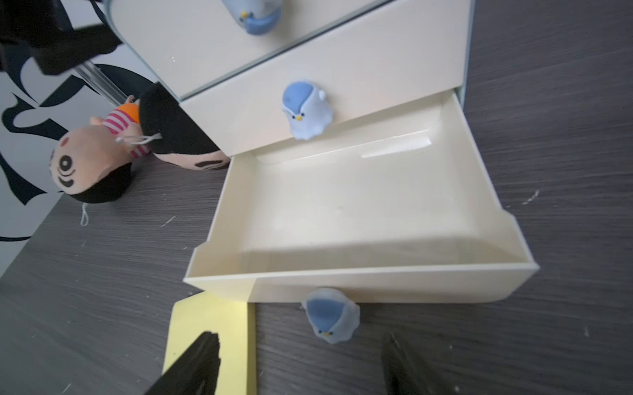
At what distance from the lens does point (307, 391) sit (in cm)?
14.0

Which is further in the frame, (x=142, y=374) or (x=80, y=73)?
(x=80, y=73)

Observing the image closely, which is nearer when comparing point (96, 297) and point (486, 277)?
point (486, 277)

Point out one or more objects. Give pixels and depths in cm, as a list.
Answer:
- bottom drawer (382, 277): 10.9 cm

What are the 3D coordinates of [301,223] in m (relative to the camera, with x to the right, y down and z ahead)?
(-0.014, 0.021, 0.200)

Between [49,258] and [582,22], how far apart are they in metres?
0.726

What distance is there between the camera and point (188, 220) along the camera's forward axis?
0.278m

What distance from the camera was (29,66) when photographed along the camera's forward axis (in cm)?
52.0

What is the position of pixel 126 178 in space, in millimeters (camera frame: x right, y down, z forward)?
(-321, -30, 390)

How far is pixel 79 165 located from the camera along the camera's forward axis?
32.5cm

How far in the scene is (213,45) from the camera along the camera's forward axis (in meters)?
0.134

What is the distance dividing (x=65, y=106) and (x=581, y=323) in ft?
3.008

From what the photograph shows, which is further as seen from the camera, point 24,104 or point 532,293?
point 24,104

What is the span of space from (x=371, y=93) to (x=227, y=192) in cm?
12.4

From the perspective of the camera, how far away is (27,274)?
0.391m

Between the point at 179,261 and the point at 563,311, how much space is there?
11.60 inches

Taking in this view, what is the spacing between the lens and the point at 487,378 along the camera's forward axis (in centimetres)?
11.5

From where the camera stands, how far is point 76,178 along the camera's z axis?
0.326 meters
